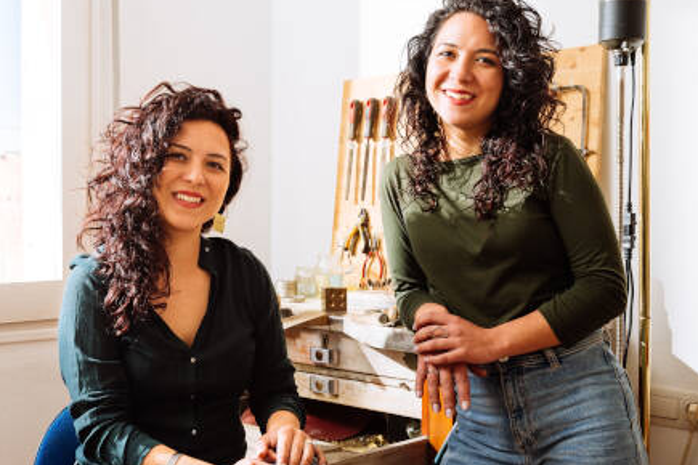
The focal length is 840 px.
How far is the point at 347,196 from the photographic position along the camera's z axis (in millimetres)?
2671

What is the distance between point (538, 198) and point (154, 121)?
66 centimetres

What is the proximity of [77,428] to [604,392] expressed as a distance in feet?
2.87

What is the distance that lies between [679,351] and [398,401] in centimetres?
69

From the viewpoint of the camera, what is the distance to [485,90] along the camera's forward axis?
151cm

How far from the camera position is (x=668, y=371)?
2.09 meters

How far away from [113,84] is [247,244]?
737mm

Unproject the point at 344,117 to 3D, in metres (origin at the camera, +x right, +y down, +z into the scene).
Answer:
(-0.02, -0.37, 2.72)

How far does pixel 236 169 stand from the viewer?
154 centimetres

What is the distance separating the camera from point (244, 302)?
58.7 inches

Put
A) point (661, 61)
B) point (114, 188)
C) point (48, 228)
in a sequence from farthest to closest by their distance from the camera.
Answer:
point (48, 228) → point (661, 61) → point (114, 188)

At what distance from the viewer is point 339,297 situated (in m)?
2.21

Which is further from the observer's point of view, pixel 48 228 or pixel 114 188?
pixel 48 228

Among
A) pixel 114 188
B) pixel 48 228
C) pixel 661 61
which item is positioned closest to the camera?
pixel 114 188

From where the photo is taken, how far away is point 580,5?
2.25 meters

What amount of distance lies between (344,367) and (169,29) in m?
1.33

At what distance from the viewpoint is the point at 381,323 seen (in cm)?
203

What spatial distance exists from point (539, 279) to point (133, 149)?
0.72 m

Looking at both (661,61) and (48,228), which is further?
(48,228)

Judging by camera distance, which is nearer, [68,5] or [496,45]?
[496,45]

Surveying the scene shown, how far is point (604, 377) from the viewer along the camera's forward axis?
147 cm

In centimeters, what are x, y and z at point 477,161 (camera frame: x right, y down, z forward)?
(23, -13, 153)

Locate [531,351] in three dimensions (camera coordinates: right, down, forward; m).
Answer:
(0.31, 0.20, 1.44)
